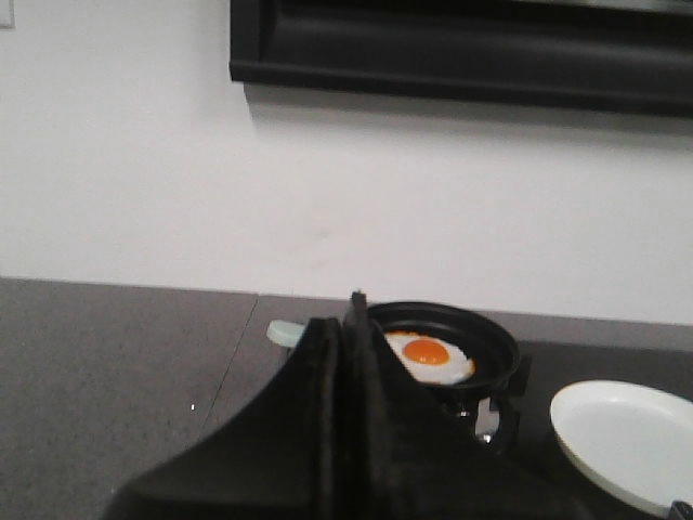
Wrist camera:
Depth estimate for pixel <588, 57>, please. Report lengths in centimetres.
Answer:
64.4 cm
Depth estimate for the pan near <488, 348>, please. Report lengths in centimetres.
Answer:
53.3 cm
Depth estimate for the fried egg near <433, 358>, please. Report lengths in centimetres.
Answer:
49.6 cm
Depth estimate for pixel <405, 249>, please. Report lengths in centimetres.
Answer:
77.2 cm
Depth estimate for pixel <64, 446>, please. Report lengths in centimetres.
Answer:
46.3 cm
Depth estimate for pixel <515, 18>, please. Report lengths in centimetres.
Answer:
63.7 cm
